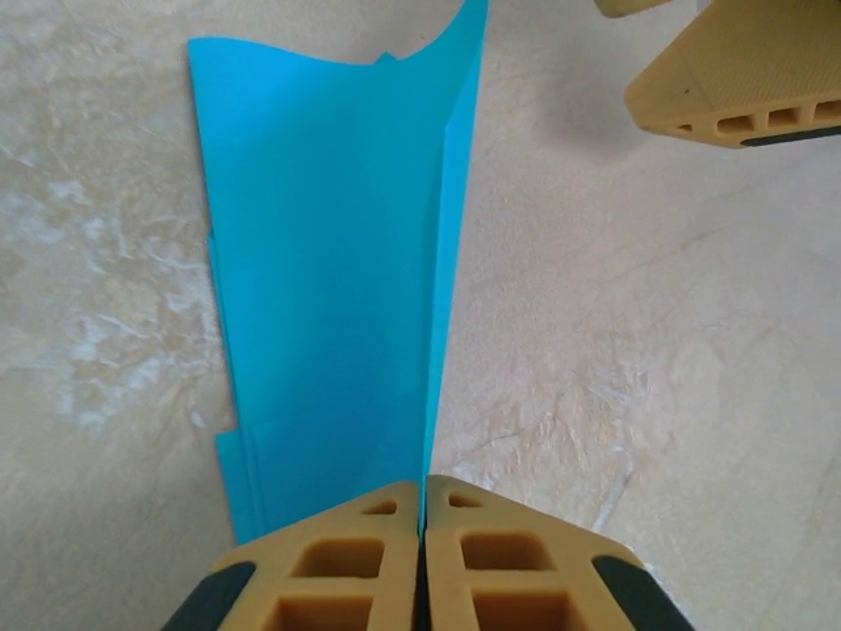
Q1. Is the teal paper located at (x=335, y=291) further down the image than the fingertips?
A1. No.

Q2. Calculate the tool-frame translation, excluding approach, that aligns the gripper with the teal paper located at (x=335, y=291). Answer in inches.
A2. Move the gripper 0.8 inches to the left and 0.9 inches up.

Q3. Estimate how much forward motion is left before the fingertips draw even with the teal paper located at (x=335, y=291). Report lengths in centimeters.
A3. Around 4.3 centimeters forward.

